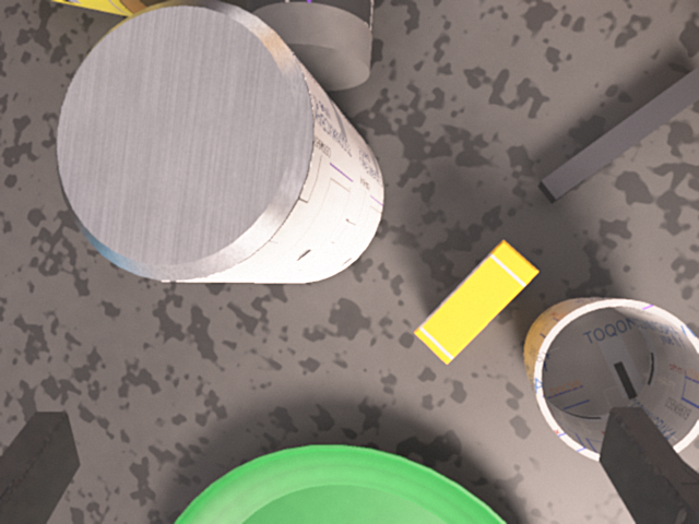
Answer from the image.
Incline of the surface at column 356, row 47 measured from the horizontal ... 65 degrees
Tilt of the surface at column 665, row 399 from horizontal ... 89 degrees
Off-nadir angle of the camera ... 13 degrees
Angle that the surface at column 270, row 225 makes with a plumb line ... 44 degrees
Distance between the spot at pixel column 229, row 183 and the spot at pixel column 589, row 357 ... 15.4 centimetres
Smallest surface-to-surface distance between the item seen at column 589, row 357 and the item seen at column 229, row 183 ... 7.3 centimetres
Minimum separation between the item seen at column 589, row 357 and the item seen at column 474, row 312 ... 1.4 centimetres
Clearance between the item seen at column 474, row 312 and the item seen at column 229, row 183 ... 4.0 centimetres
